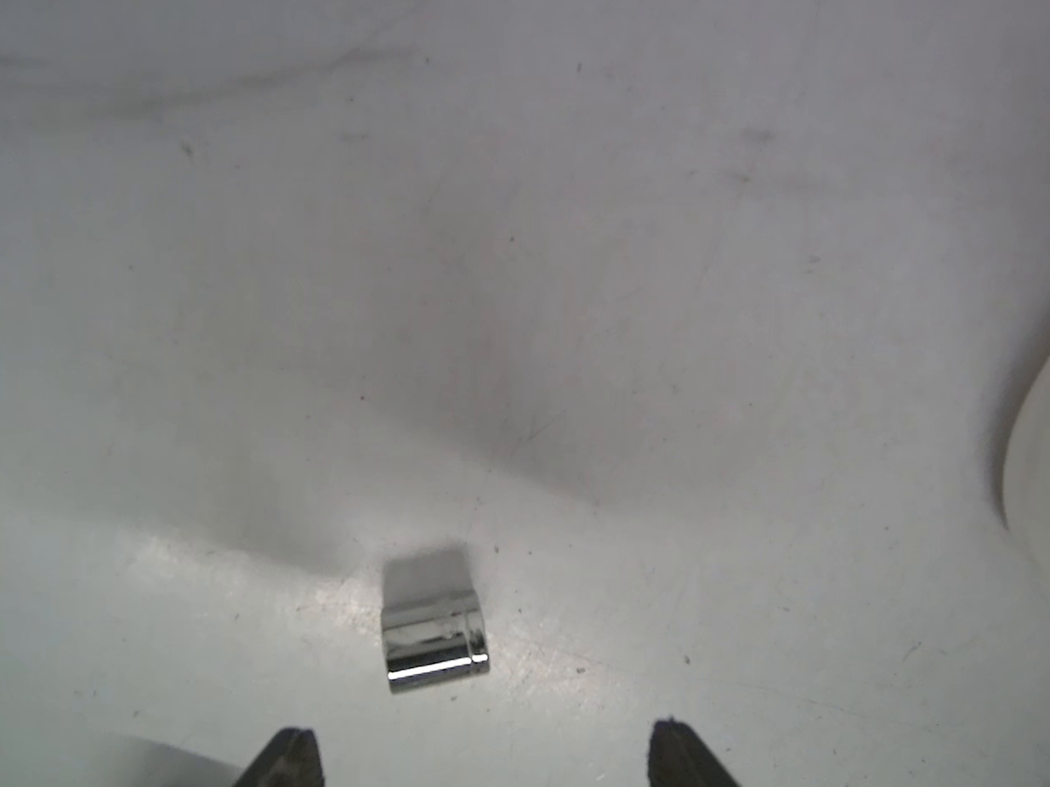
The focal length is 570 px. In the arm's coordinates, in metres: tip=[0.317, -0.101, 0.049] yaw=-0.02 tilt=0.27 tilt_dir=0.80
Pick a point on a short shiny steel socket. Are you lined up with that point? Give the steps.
Short shiny steel socket: at (432, 631)
Going straight down, the gripper lands at: (436, 641)
Gap right in the picture ≈ 0.000 m
Gap up in the picture ≈ 0.000 m
Picture right, in the arm's axes = (cos(yaw), sin(yaw)) = (cos(-0.02), sin(-0.02)) = (1.000, -0.020)
Picture up, in the arm's axes = (-sin(yaw), cos(yaw)) = (0.020, 1.000)
Move = gap right × picture right + gap up × picture up = 0.000 × (1.000, -0.020) + 0.000 × (0.020, 1.000) = (0.000, 0.000) m
New position = tip + move = (0.317, -0.101) + (0.000, 0.000) = (0.317, -0.101) m
Length of the move = √(0.000² + 0.000²) = 0.000 m
Lined up (within 0.02 m)? 0.000 < 0.02, so yes
